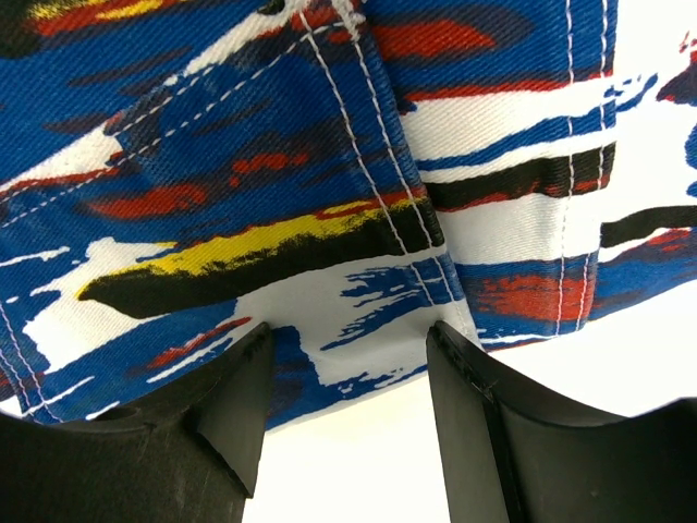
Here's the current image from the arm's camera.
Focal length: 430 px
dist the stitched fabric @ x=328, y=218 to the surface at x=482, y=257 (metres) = 0.05
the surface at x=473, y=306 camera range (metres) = 0.14
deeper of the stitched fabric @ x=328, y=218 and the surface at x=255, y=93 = stitched fabric @ x=328, y=218
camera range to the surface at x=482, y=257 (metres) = 0.13
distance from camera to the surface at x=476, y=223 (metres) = 0.12
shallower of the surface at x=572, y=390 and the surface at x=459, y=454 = surface at x=459, y=454
